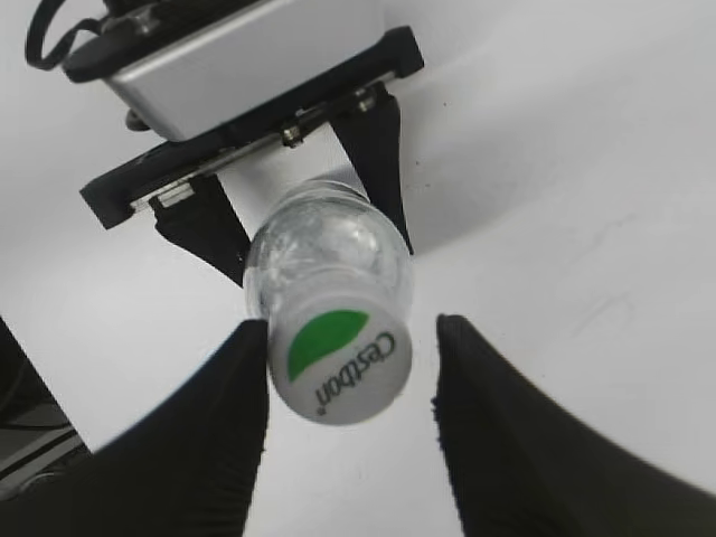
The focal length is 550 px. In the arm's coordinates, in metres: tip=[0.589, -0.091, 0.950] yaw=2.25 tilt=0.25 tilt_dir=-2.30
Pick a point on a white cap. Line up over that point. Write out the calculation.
White cap: pixel (338, 365)
Spot straight below the gripper: (355, 362)
Error right in the picture ≈ -0.004 m
Error up in the picture ≈ 0.002 m
Picture right, in the arm's axes = (cos(yaw), sin(yaw)) = (cos(2.25), sin(2.25)) = (-0.628, 0.778)
Picture up, in the arm's axes = (-sin(yaw), cos(yaw)) = (-0.778, -0.628)
Move = error right × picture right + error up × picture up = -0.004 × (-0.628, 0.778) + 0.002 × (-0.778, -0.628) = (0.001, -0.004) m
Goal = tip + move = (0.589, -0.091) + (0.001, -0.004) = (0.590, -0.095) m
Length of the move = √(0.001² + (-0.004)²) = 0.004 m
Lined up before moving (within 0.02 m)? 0.004 < 0.02, so yes
